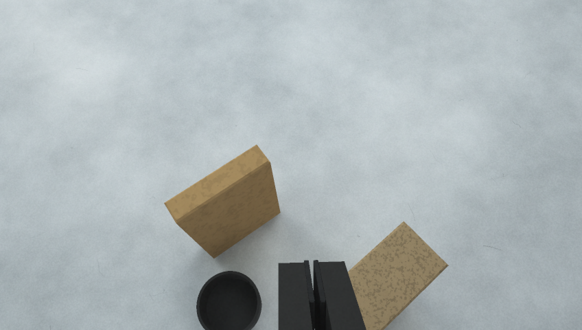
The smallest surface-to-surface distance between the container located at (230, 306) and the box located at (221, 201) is 1.2 cm.
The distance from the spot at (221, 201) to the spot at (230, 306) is 6.9 cm.
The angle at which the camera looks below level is 65°.
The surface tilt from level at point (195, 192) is 0°.
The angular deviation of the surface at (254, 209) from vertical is 0°.
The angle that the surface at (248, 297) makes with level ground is 0°.
